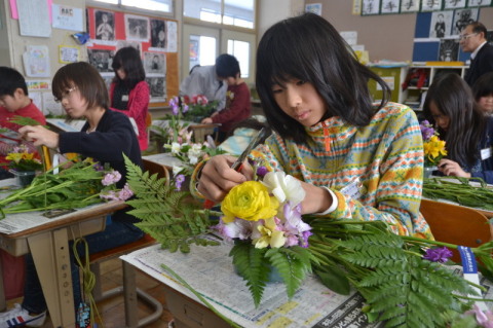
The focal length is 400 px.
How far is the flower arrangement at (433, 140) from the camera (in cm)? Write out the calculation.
Edge pixels: (426, 120), (432, 167)
Physical size ≈ 24.1 cm
Apparent size = √((432 - 426)² + (167 - 120)²) = 47 px
Depth = focal length × physical size / apparent size = 400 × 24.1 / 47 = 205.1 cm
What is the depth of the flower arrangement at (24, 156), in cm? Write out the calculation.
Edge pixels: (6, 165), (43, 165)
Physical size ≈ 17.2 cm
Apparent size = 43 - 6 = 37 px
Depth = focal length × physical size / apparent size = 400 × 17.2 / 37 = 185.9 cm
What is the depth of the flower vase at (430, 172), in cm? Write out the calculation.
Edge pixels: (424, 169), (437, 169)
Physical size ≈ 6.9 cm
Apparent size = 437 - 424 = 13 px
Depth = focal length × physical size / apparent size = 400 × 6.9 / 13 = 212.3 cm
